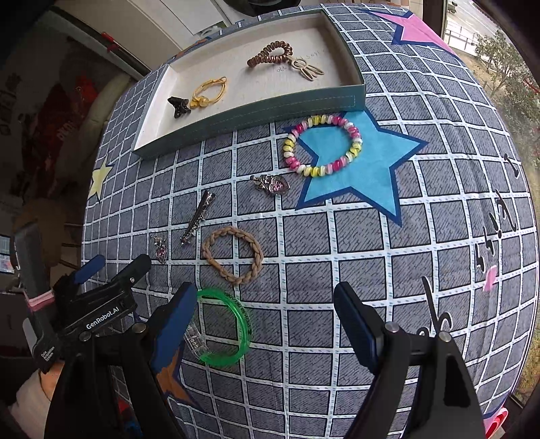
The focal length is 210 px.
Need the closer of the spot at (238, 99) and the spot at (164, 89) to the camera. The spot at (238, 99), it seems.
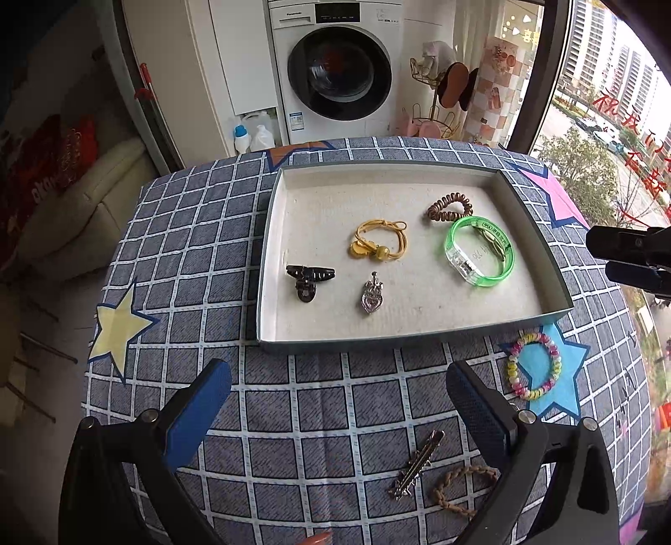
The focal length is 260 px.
Need the closer of the spot at (308, 228) and the spot at (450, 435) to the camera. The spot at (450, 435), it seems.
